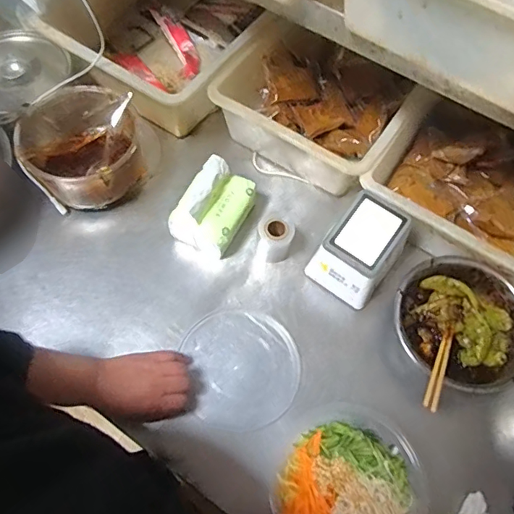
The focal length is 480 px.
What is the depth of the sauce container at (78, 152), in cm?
74.5
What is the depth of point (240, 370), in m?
0.659
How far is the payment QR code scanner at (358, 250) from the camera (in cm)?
68.5
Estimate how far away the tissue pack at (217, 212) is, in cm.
71.6
